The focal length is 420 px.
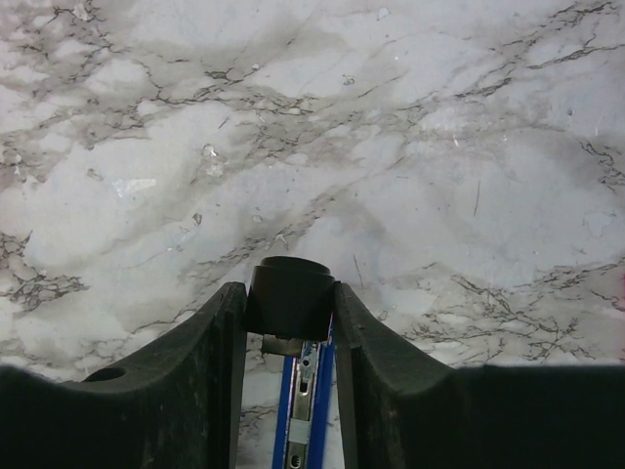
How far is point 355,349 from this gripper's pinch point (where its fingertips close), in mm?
64

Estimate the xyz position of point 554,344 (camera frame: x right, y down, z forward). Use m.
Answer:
(0.149, 0.068, 0.262)

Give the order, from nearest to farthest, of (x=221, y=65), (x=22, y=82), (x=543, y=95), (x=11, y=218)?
1. (x=543, y=95)
2. (x=221, y=65)
3. (x=22, y=82)
4. (x=11, y=218)

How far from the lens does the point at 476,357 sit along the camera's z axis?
0.271 metres

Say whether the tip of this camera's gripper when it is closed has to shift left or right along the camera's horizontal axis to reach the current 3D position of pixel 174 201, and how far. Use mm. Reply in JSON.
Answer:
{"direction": "left", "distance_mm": 84}

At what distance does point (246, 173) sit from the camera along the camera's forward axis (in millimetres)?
270

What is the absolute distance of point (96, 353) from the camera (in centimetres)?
31.5

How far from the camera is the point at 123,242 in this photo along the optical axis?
293mm

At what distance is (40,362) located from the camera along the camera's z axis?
0.325 meters

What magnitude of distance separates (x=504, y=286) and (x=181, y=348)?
22.6 centimetres

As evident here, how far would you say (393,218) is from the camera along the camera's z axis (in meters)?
0.262

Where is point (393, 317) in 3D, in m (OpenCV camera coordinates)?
(0.052, 0.053, 0.275)

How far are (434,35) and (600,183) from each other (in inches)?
4.94

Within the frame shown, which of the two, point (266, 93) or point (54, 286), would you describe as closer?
point (266, 93)

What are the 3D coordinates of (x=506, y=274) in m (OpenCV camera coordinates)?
(0.118, 0.024, 0.258)

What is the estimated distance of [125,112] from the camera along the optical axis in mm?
275

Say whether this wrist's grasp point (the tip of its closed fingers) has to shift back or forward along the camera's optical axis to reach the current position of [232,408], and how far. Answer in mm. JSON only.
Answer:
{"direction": "back", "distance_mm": 52}

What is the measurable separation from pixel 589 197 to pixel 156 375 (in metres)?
0.257

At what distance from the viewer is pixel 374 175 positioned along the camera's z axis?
0.259 meters

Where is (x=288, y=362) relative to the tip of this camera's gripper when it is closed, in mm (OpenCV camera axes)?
(-8, 67, 137)

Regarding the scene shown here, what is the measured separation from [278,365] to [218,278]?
7.4 cm

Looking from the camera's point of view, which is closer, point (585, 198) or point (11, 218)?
point (585, 198)

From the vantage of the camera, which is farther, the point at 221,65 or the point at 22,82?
the point at 22,82

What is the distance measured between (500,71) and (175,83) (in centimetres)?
19.4

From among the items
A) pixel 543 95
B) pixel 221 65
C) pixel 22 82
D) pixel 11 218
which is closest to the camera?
pixel 543 95

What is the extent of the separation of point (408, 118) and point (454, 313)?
0.404 feet

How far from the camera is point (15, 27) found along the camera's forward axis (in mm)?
275
